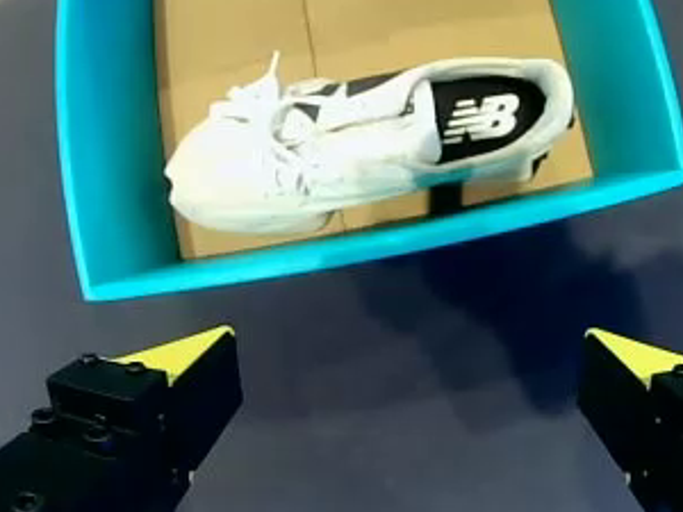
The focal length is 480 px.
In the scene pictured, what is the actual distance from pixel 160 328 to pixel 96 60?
0.777 feet

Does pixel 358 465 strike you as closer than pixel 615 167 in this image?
No

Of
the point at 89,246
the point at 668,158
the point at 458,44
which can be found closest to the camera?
the point at 668,158

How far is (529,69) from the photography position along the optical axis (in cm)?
25.3

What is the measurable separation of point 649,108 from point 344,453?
36.9 centimetres

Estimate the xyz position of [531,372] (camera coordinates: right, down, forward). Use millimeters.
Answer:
(159, 106, 383)

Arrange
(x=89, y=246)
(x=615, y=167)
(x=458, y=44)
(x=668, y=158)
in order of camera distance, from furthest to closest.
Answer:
1. (x=458, y=44)
2. (x=615, y=167)
3. (x=89, y=246)
4. (x=668, y=158)

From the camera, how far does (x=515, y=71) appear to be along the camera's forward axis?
26.2cm

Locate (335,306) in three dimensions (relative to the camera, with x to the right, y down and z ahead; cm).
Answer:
(-0.5, 4.1, 39.5)

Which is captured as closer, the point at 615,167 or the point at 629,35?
the point at 629,35

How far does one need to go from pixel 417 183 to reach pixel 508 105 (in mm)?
97

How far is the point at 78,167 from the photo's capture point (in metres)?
0.268

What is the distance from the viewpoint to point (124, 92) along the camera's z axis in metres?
0.330

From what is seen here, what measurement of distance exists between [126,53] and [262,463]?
0.374 meters

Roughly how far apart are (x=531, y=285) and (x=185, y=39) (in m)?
0.366

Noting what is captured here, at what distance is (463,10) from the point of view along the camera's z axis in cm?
34.8

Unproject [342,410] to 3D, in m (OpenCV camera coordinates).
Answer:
(-0.002, 0.136, 0.406)

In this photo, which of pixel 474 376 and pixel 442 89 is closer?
pixel 442 89

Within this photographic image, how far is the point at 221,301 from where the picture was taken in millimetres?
406

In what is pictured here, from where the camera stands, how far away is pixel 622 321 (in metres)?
0.369

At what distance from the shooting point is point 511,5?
34.2 cm

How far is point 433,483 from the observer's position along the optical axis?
40.6cm

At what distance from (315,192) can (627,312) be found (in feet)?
0.952
